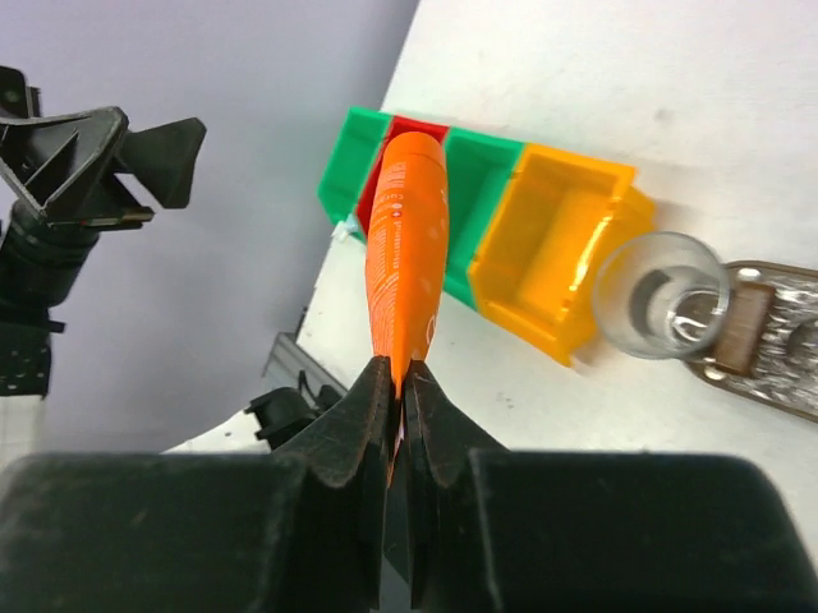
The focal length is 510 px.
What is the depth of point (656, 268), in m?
0.359
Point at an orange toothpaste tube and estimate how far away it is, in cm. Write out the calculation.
Pixel: (407, 245)
Edge pixels: (365, 259), (444, 268)
Size in the image = √((444 − 365)² + (268 − 259)²) = 80 px
Real size ≈ 2.6 cm
Depth = focal length × real size ÷ size in the image = 510 × 2.6 ÷ 80 = 16.6 cm
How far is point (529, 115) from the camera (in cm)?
59.9
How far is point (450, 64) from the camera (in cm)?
73.1
